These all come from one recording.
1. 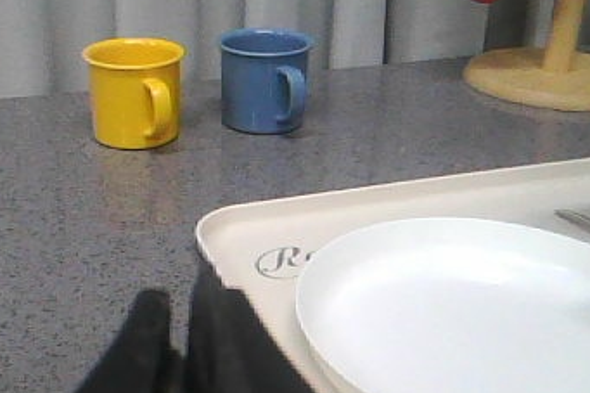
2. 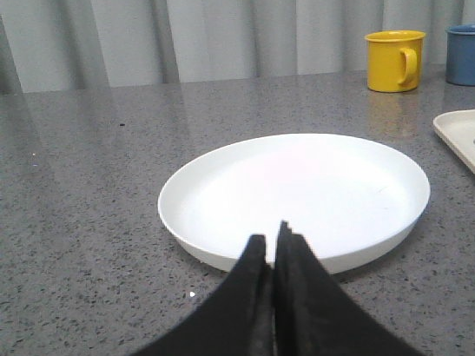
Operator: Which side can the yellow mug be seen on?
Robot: right
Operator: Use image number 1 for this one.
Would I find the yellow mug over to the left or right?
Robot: left
